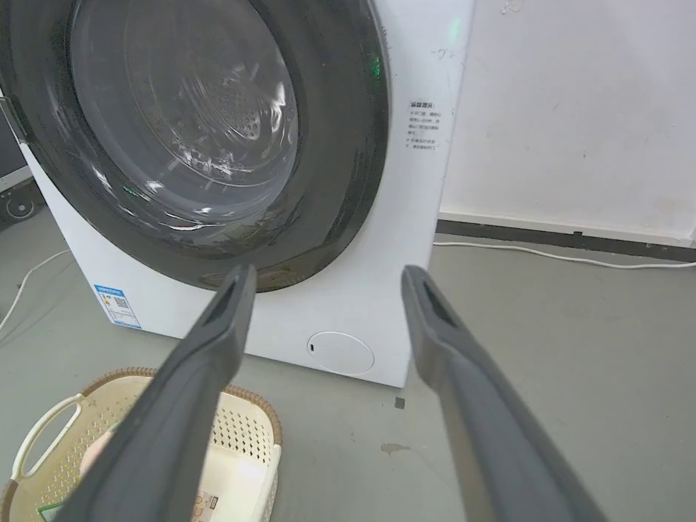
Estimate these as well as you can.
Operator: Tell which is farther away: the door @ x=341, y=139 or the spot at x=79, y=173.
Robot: The spot at x=79, y=173, by depth.
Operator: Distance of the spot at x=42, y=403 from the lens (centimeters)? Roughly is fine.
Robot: Looks like 61 cm.
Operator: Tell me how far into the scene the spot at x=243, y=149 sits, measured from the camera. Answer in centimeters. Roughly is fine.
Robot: I'd estimate 48 cm.
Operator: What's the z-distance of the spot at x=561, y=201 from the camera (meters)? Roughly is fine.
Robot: Roughly 0.93 m from the viewpoint.
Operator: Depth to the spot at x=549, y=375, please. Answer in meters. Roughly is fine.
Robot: I'd say 0.70 m.
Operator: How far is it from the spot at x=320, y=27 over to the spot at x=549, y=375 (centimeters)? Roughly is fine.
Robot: Straight line: 69 cm.
